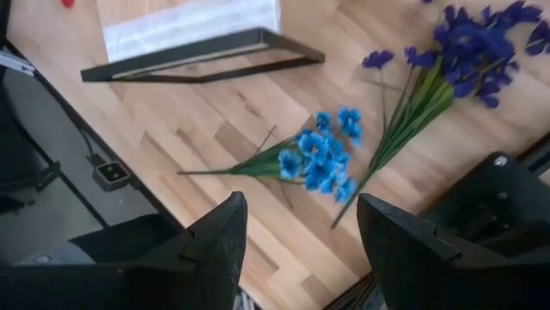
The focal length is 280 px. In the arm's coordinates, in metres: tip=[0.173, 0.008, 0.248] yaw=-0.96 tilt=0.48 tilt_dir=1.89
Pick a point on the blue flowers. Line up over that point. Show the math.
Blue flowers: pixel (322, 159)
Going straight down, the gripper lands at: (385, 129)
Gap right in the image ≈ -0.053 m
Gap up in the image ≈ -0.027 m
Image right, in the arm's axes = (cos(yaw), sin(yaw)) = (cos(-0.96), sin(-0.96)) = (0.574, -0.819)
Image up, in the arm's axes = (-sin(yaw), cos(yaw)) = (0.819, 0.574)
Move = gap right · image right + gap up · image up = -0.053 · (0.574, -0.819) + (-0.027) · (0.819, 0.574) = (-0.053, 0.028) m
New position = tip + move = (0.173, 0.008) + (-0.053, 0.028) = (0.120, 0.036) m
Distance to move = √((-0.053)² + 0.028²) = 0.060 m
Lined up to begin with (within 0.02 m)? 0.060 ≥ 0.02, so no
